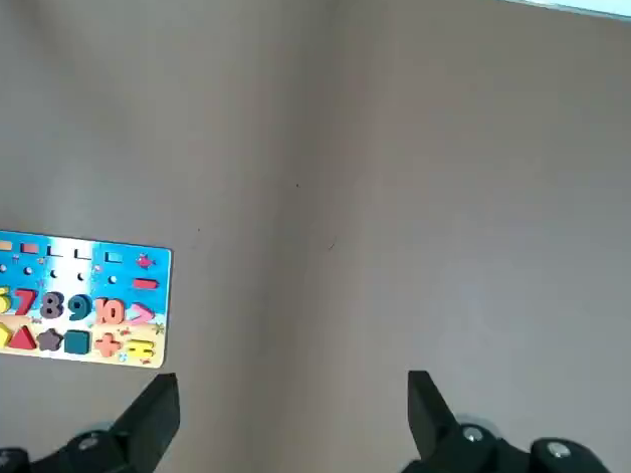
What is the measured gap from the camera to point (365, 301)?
57.4cm

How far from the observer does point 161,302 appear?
22.25 inches

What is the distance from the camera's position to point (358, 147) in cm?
55.7

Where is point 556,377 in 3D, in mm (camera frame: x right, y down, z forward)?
(368, 215, 587)

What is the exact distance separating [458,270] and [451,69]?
0.290 metres

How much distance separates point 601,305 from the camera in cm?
58.0

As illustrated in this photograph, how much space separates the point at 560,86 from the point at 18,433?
3.115 feet

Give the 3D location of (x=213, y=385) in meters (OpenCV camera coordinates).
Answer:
(-0.153, 0.223, 0.581)

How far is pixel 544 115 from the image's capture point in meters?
0.557

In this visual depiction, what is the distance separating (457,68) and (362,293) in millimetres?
351

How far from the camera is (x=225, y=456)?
59.0cm

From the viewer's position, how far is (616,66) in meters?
0.553

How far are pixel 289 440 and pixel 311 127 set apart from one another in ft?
1.540

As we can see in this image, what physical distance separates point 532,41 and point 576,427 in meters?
0.583

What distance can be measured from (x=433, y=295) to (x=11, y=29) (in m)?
0.702

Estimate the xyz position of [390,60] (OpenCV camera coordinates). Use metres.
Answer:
(0.106, -0.249, 0.548)

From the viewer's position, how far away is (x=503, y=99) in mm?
555

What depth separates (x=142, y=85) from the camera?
545mm
